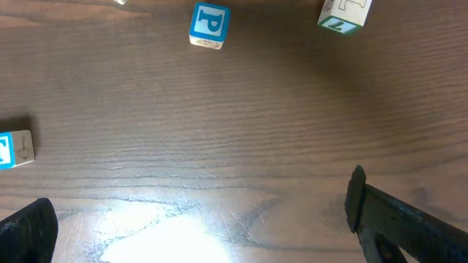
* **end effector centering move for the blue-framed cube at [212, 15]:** 1cm right, then 4cm up
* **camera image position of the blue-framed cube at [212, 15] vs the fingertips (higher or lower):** higher
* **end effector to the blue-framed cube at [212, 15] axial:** 18cm
